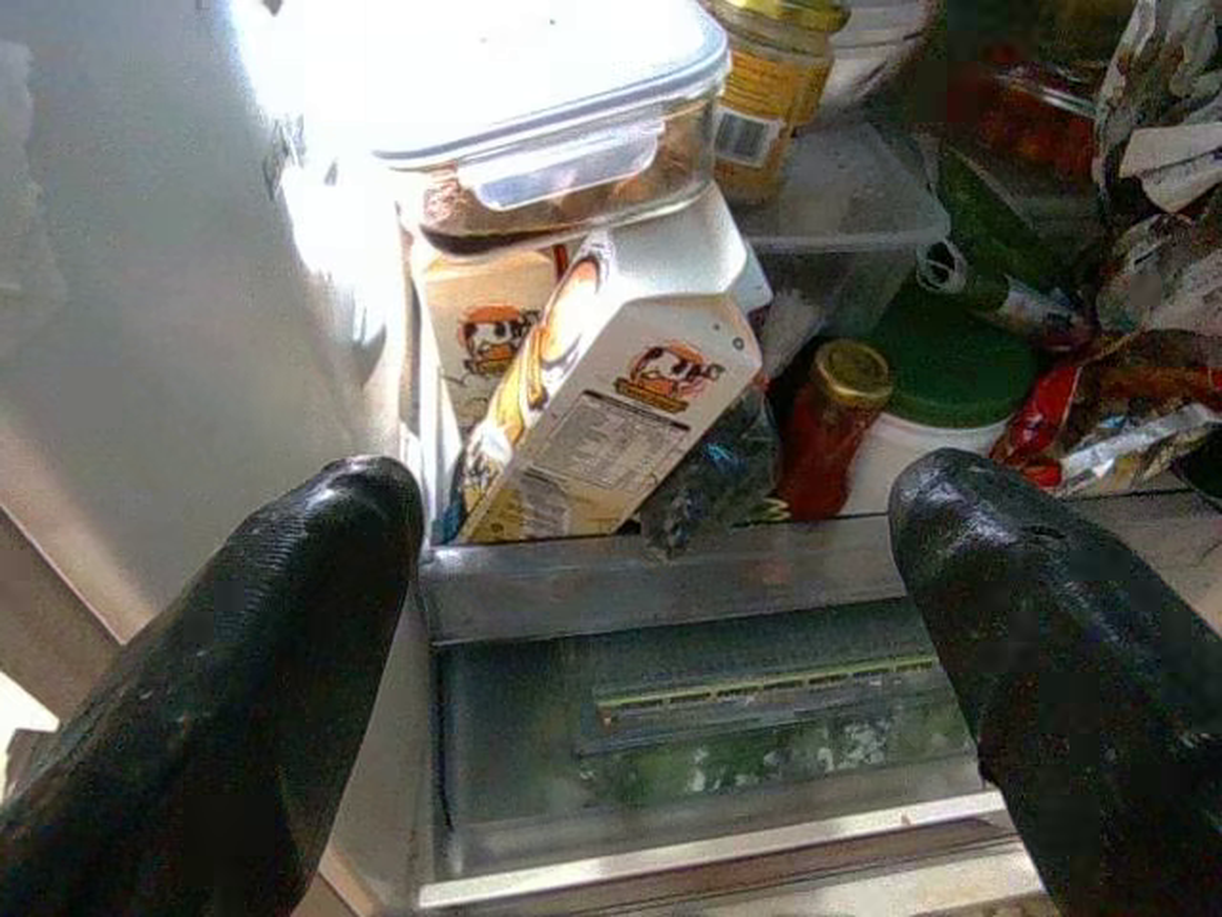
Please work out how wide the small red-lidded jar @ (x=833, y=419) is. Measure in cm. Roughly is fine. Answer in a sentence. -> A gripper closing on the small red-lidded jar @ (x=833, y=419) needs an opening of about 4 centimeters.
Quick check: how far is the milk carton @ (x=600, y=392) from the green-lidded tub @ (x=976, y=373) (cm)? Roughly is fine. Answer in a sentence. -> Measured point to point, the milk carton @ (x=600, y=392) and the green-lidded tub @ (x=976, y=373) are 20 centimeters apart.
